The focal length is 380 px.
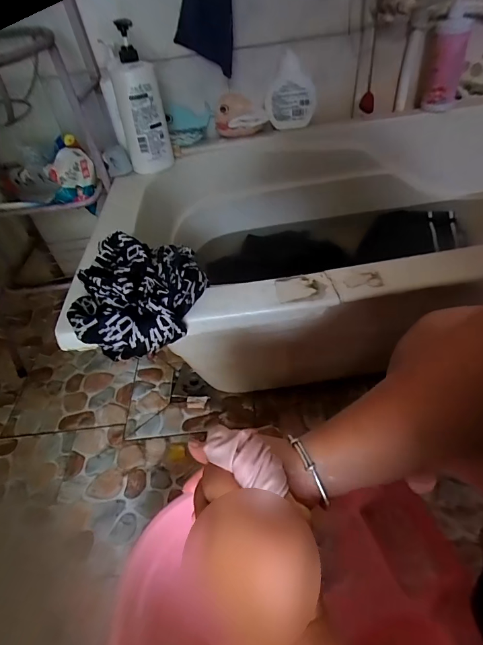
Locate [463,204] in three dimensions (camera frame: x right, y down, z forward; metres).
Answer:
(0.618, -0.328, 1.055)

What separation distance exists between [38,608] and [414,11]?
137.7cm

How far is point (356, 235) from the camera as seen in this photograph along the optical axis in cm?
105.5

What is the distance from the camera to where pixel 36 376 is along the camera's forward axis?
3.388ft

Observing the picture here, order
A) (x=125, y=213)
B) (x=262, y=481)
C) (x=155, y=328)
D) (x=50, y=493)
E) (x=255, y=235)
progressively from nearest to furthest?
1. (x=262, y=481)
2. (x=155, y=328)
3. (x=50, y=493)
4. (x=125, y=213)
5. (x=255, y=235)

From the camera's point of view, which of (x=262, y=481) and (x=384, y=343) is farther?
(x=384, y=343)

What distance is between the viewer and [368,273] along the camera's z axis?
53.4cm

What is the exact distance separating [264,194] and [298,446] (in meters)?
0.850

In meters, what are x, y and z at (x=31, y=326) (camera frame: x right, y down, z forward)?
(-0.655, 0.012, 1.186)

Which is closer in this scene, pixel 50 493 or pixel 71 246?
pixel 50 493

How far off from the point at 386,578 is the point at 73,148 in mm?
996

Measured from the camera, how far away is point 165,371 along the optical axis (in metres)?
0.999

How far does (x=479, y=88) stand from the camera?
3.190 feet

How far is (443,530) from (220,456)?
1.893 ft

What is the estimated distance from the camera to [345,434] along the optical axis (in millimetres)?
324

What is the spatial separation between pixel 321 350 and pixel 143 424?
45.6 centimetres

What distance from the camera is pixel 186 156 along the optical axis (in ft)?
3.199

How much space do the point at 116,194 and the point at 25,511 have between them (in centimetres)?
72.2

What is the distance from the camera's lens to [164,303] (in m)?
0.489

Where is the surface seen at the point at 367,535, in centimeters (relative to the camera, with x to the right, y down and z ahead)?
(17.2, 29.1, 51.8)

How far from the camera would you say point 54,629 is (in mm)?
606

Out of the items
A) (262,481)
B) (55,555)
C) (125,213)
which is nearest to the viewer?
(262,481)

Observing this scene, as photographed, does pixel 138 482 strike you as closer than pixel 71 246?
Yes
